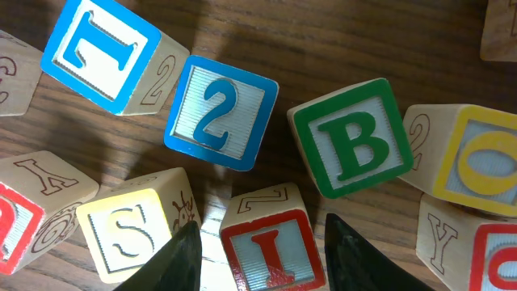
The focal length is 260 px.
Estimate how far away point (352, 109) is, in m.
0.079
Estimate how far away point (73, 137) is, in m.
0.115
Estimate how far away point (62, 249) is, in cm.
12.4
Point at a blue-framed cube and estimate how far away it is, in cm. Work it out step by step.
Position in the image: (102, 52)
Opposite edges: (87, 98), (137, 15)
Apparent size = sqrt((137 - 87)**2 + (98 - 15)**2) = 97 px
Physical size ~ 3.0 cm
Distance from the camera = focal length * physical size / apparent size = 260 * 3.0 / 97 = 8.0 cm
